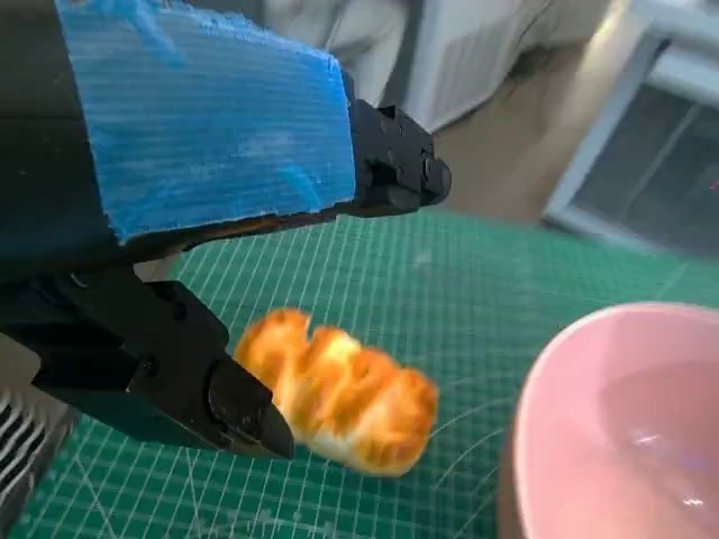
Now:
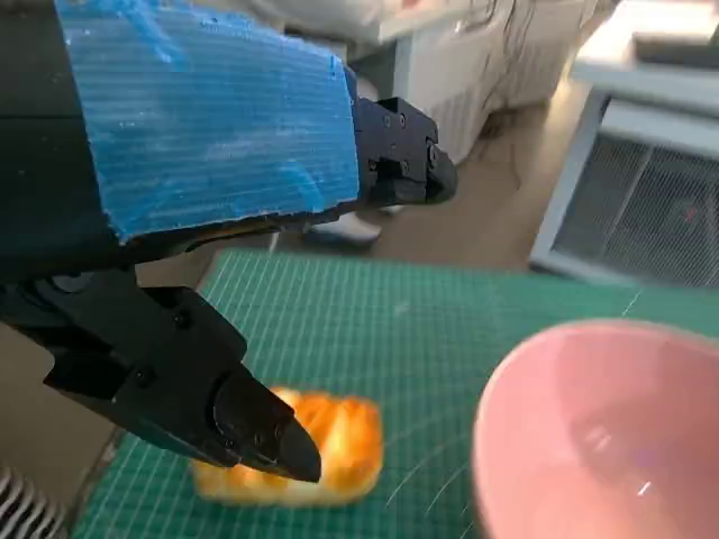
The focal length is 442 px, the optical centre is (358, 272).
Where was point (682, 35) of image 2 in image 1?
out of view
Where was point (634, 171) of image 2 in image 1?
[674, 129]
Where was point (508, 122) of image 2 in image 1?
[541, 64]
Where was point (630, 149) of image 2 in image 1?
[673, 106]
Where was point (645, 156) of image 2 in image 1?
[688, 115]
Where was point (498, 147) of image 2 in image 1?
[526, 90]
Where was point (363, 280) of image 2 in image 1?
[382, 222]
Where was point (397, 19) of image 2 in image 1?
out of view
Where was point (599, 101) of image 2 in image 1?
[653, 46]
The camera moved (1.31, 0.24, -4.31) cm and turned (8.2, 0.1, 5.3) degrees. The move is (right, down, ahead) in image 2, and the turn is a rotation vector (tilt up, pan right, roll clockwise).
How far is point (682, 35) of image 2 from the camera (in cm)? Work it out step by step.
In image 1: out of view, so can't triangulate
Depth by eye ≈ 82.0 cm
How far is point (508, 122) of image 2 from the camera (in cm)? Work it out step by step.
In image 1: (541, 64)
Lens distortion: small
Corrected for the turn = (541, 64) rotated by (-8.2, -0.1, -5.3) degrees = (514, 122)
Shift in x = 514 − 508 = 6 px, too small to triangulate
Depth by eye ≈ 252.6 cm
